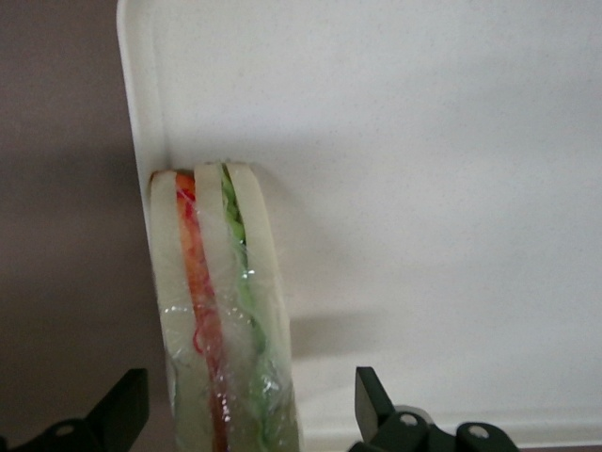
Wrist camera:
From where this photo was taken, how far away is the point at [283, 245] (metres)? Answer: approximately 0.191 m
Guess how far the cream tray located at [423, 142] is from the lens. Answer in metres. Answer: approximately 0.178 m
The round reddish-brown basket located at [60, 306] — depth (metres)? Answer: The camera can't see the round reddish-brown basket from here.
